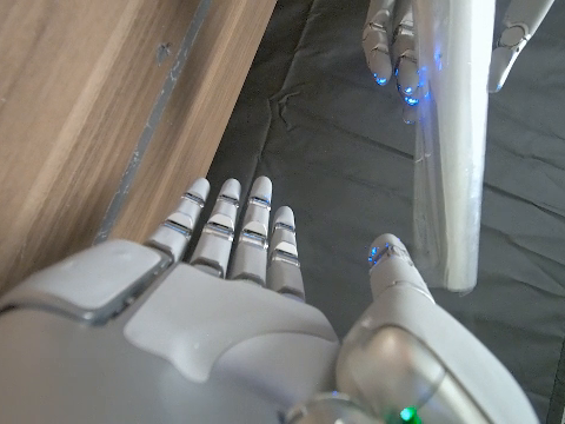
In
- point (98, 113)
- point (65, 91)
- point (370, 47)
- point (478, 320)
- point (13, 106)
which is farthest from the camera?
point (478, 320)

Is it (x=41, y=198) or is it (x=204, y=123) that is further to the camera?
(x=204, y=123)

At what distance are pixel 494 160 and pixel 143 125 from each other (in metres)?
0.71

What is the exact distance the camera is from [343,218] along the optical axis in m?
0.55

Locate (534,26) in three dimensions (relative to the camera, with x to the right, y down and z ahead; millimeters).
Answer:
(180, -122, 201)

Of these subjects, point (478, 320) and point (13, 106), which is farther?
point (478, 320)

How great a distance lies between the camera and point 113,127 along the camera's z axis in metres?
0.19

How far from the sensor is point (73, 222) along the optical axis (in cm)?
17.9

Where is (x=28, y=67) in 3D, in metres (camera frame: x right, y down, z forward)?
(-0.117, -0.061, 0.117)

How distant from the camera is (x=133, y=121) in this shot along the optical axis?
21.0 cm

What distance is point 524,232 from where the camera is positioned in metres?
0.60

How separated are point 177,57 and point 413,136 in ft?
1.71

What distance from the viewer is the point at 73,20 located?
13.1cm

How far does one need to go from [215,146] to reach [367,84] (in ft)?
1.19

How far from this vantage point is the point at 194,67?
0.29 metres

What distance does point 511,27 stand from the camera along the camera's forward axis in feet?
0.67

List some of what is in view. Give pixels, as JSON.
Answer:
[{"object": "roll", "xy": [452, 153]}]

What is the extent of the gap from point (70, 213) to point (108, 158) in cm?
4.6
